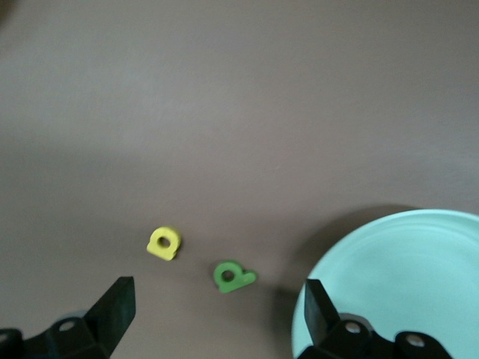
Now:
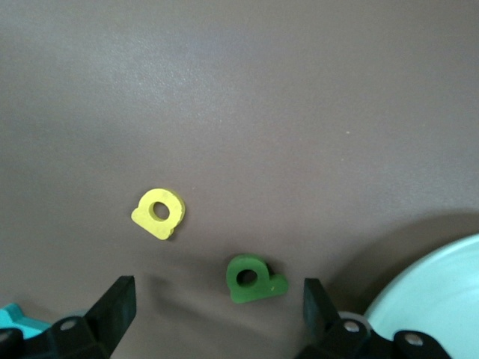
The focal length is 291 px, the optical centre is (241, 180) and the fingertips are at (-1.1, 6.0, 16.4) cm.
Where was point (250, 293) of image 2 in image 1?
[231, 285]
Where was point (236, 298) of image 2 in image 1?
[222, 289]
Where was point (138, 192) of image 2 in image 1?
[149, 232]
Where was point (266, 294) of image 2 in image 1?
[242, 284]
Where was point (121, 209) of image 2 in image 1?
[139, 245]
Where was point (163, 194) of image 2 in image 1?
[164, 230]
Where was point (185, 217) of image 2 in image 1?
[181, 242]
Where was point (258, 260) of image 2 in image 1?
[234, 263]
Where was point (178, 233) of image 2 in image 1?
[179, 254]
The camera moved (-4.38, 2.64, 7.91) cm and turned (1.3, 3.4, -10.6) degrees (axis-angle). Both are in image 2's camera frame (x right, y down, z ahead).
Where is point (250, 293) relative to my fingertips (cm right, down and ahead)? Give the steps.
Match in image 1: (231, 285)
Lens distortion: small
Without the rotation = (231, 285) rotated by (-1.3, -3.4, 10.6) degrees = (194, 288)
Disparity in x = 194 − 250 = -56 px
Pixels from centre = 194 − 241 = -47 px
Depth = (focal length × move right − pixels from centre × move ahead) / disparity = (291 × (-4.38) − (-47) × 7.91) / (-56) = (-1274.58 − (-371.77)) / (-56) = -902.81 / (-56) = 16.1 cm
Right of the camera = (x − centre x) × depth / focal length = (250 − 241) × 16.1 / 291 = 0.5 cm
Down from the camera = (y − centre y) × depth / focal length = (293 − 180) × 16.1 / 291 = 6.3 cm
From the fingertips = (right, down, depth) − fingertips = (0.5, 6.3, 16.1) − (-1.1, 6.0, 16.4) = (1.6, 0.3, -0.3) cm
Between the fingers? yes
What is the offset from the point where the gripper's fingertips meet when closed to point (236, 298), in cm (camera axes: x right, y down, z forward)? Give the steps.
Match in image 1: (222, 289)
Lens distortion: small
Without the rotation = (222, 289) rotated by (-1.3, -3.4, 10.6) degrees = (184, 290)
Disparity in x = 184 − 236 = -52 px
Pixels from centre = 184 − 241 = -57 px
Depth = (focal length × move right − pixels from centre × move ahead) / disparity = (291 × (-4.38) − (-57) × 7.91) / (-52) = (-1274.58 − (-450.87)) / (-52) = -823.71 / (-52) = 15.8 cm
Right of the camera = (x − centre x) × depth / focal length = (236 − 241) × 15.8 / 291 = -0.3 cm
Down from the camera = (y − centre y) × depth / focal length = (298 − 180) × 15.8 / 291 = 6.4 cm
From the fingertips = (right, down, depth) − fingertips = (-0.3, 6.4, 15.8) − (-1.1, 6.0, 16.4) = (0.8, 0.4, -0.6) cm
Between the fingers? yes
